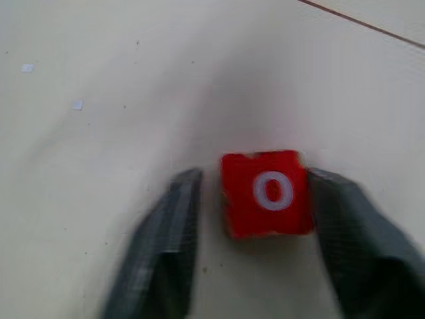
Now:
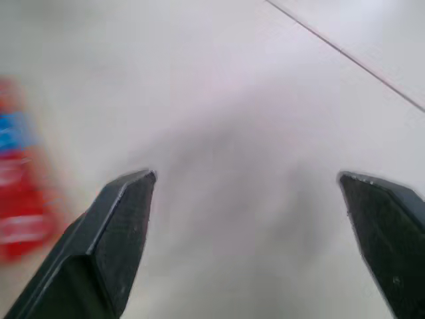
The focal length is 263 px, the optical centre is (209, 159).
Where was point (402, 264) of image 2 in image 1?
on the gripper
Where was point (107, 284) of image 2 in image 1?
on the gripper
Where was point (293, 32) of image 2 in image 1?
out of view
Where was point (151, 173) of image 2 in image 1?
on the gripper
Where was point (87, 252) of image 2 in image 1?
on the gripper
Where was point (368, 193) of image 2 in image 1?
on the gripper
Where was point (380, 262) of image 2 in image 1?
on the gripper
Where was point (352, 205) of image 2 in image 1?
on the gripper
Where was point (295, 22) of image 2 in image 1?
out of view
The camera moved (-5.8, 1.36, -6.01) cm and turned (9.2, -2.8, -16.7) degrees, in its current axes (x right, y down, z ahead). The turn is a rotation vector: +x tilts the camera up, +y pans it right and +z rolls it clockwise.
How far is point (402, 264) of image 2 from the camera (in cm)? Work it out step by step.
Same point in image 1: it moves with the camera, so can't triangulate
Depth: about 6.5 cm
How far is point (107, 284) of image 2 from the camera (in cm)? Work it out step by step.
Same point in image 1: it moves with the camera, so can't triangulate
Depth: about 6.2 cm
